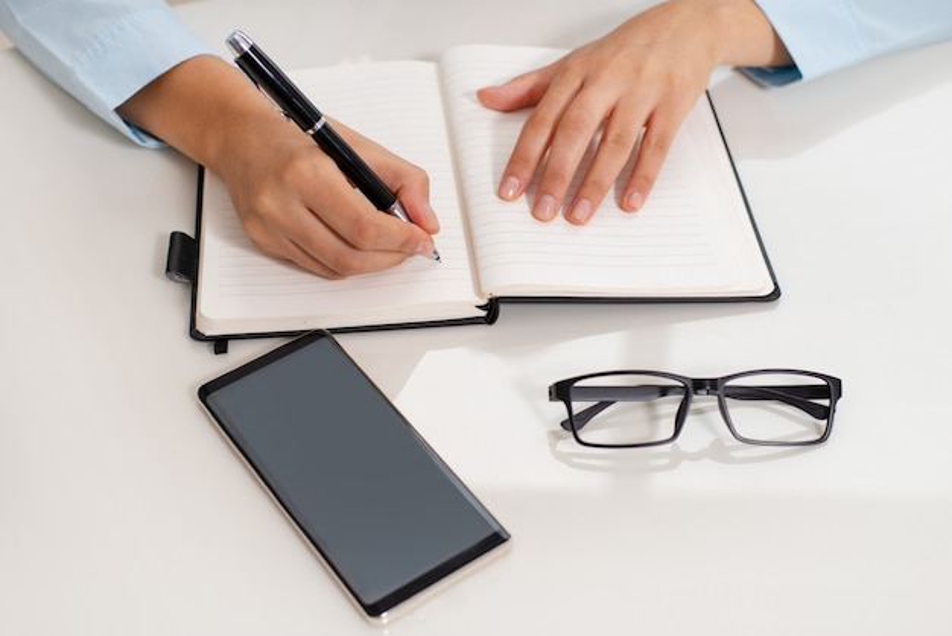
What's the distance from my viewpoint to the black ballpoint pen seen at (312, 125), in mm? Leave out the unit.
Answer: 721
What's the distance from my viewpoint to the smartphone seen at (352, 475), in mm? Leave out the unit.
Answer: 685
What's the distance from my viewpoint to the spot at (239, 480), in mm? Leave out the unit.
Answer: 694
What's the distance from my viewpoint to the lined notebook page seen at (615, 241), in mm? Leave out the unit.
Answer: 776
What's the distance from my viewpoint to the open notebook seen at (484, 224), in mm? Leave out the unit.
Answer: 773
